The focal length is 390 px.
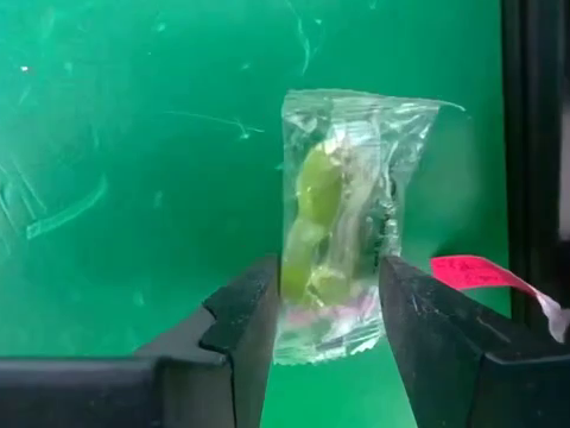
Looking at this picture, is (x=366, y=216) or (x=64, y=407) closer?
(x=64, y=407)

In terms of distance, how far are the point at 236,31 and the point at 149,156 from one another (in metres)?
0.035

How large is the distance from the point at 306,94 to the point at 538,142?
0.204 ft

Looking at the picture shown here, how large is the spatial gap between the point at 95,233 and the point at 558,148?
0.117m

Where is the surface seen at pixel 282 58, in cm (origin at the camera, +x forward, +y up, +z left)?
(8.9, 3.6, 0.1)

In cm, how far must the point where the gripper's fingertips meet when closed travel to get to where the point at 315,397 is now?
4.4

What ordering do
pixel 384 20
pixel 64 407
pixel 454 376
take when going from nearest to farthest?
pixel 64 407 < pixel 454 376 < pixel 384 20

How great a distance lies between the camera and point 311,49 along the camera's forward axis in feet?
0.291

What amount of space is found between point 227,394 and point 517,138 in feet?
0.316

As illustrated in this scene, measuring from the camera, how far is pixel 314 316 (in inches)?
4.17

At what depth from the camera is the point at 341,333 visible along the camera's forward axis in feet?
0.357

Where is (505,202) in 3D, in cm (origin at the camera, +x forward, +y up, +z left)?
(11.0, 0.3, -6.4)

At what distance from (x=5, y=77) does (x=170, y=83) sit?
0.109ft

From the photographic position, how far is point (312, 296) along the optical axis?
10.4 cm

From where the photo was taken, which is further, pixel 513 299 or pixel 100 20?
pixel 513 299

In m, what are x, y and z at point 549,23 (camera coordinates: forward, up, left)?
(0.086, 0.044, -0.061)

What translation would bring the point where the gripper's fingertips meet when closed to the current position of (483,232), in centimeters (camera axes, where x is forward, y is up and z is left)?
(0.3, 1.2, -4.3)

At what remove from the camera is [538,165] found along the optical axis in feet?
0.329

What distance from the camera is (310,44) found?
0.088 m

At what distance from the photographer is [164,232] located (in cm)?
9.8

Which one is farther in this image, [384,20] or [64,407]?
[384,20]

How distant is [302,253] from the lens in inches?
3.96

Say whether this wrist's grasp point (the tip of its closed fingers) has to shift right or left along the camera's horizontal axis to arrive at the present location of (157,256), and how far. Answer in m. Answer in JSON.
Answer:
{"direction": "left", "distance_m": 0.048}

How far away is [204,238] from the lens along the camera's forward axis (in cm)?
10.1

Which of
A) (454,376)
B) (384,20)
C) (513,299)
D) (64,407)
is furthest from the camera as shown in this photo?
(513,299)

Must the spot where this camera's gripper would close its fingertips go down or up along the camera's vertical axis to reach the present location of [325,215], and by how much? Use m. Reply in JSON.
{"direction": "up", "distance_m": 0.018}

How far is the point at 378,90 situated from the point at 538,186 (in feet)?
0.171
